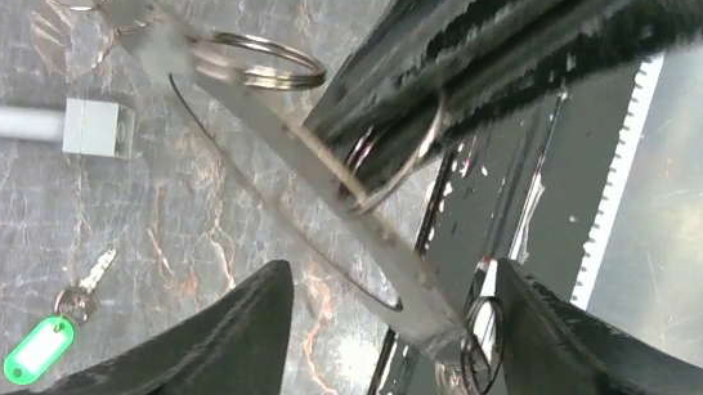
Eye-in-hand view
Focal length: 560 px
[request] Estimate the left/right move needed to align the gripper with the green tag seen at (x=46, y=341). Use cm. Reply in plain English.
[reply] Relative to the jaws, the side-to-side position of the green tag seen at (x=46, y=341) is 21.7 centimetres to the left.
[request] How far must I push the gripper forward so the fingertips line up with the green tag seen at (x=46, y=341) (cm)? Reply in plain English.
[reply] Moving straight along its axis, the tool tip reaches the level of the green tag seen at (x=46, y=341) after 7.2 centimetres.
